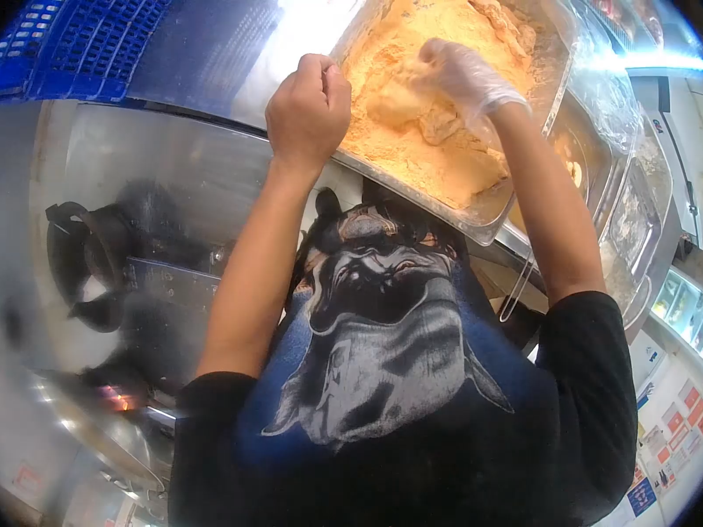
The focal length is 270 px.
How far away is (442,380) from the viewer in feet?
0.317

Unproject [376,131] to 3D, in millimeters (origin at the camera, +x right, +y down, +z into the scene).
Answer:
(40, -212, 396)

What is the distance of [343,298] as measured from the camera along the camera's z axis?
21.4 centimetres

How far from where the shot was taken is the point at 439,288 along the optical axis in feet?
0.587

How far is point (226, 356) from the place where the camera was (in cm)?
25.6

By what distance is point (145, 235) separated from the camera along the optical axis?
475 millimetres

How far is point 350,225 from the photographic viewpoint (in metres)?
0.376

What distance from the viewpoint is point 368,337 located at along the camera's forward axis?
149 mm

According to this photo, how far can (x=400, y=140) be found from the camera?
0.397 meters

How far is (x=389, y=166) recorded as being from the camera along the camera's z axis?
1.344ft
